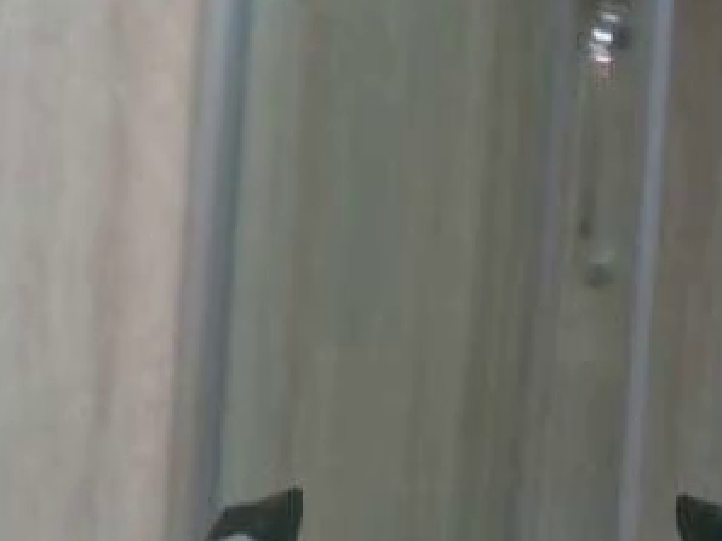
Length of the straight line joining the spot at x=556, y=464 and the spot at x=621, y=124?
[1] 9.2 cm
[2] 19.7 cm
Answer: 2
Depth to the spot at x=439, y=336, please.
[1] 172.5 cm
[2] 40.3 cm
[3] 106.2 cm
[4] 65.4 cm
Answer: 4
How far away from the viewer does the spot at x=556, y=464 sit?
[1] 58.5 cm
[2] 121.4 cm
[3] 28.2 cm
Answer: 1
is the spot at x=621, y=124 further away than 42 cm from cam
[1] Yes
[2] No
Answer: 1
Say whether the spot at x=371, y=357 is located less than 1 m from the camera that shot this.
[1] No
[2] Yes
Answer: 2
